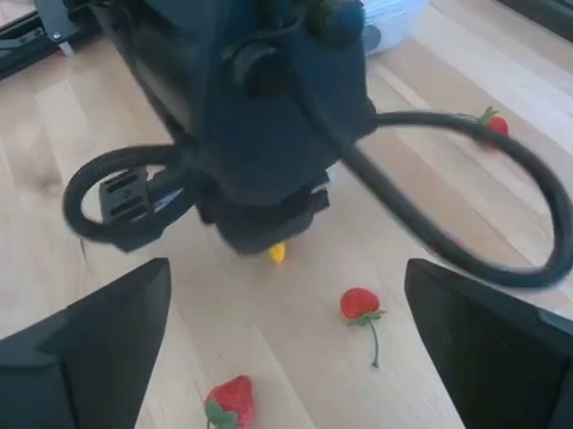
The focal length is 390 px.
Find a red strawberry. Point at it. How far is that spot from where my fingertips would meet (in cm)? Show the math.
Where the fingertips would meet: pixel (299, 278), depth ≈ 10.9 cm
Red strawberry: pixel (230, 397), depth ≈ 24.0 cm
Ahead = object depth − fingertip depth = 24.0 − 10.9 = 13.1 cm
Right of the fingertips ≈ -3.0 cm
Down from the fingertips ≈ 9.7 cm
Distance = √(ahead² + right² + down²) = √(13.1² + (-3.0)² + 9.7²) = 16.6 cm
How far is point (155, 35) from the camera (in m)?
0.124
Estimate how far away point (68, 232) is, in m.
0.354
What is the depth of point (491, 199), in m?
0.300
